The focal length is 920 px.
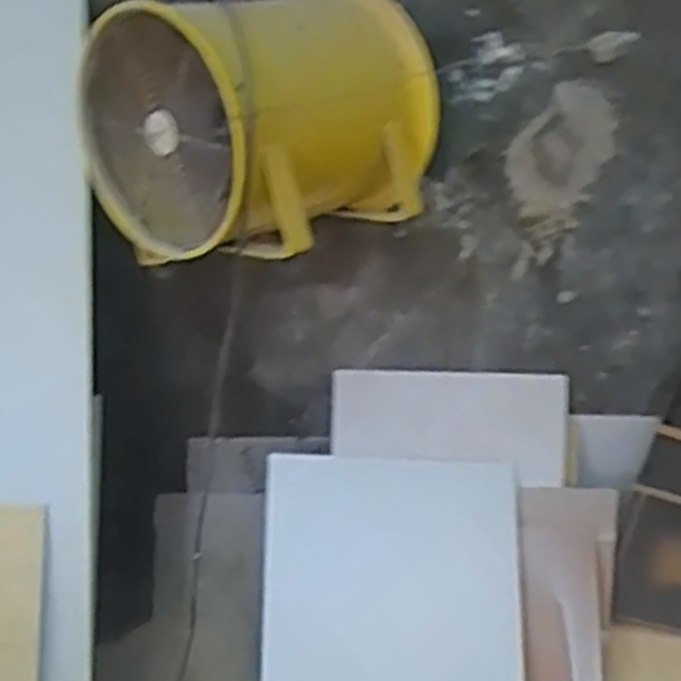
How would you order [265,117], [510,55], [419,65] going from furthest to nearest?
[510,55]
[419,65]
[265,117]

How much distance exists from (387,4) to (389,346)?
746 mm

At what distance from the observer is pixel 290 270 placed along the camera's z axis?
5.535 feet

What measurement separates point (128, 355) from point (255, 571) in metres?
0.510

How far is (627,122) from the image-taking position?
170.2 cm

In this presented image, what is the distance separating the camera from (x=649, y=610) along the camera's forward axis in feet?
6.556

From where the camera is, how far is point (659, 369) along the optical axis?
1933mm

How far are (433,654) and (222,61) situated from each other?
124.6 centimetres

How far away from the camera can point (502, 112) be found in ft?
5.503

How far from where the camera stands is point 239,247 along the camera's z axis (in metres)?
1.249

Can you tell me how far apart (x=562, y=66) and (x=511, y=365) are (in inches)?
23.83

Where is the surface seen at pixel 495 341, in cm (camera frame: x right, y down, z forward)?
(32.1, 0.1, 188.6)

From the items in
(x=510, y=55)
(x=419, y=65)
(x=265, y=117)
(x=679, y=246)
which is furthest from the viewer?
(x=679, y=246)

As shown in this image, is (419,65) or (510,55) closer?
(419,65)

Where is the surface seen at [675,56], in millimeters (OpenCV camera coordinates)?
(601, -510, 1650)

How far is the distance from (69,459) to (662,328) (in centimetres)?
120.3

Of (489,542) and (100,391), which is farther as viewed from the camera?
(489,542)

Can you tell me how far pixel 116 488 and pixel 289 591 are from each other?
0.404 metres

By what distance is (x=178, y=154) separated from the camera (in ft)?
4.134

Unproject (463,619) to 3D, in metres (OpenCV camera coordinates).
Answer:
(0.252, 0.572, 1.851)

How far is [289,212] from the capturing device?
1219 mm

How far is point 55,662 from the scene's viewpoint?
1702mm

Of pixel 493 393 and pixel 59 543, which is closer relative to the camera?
pixel 59 543
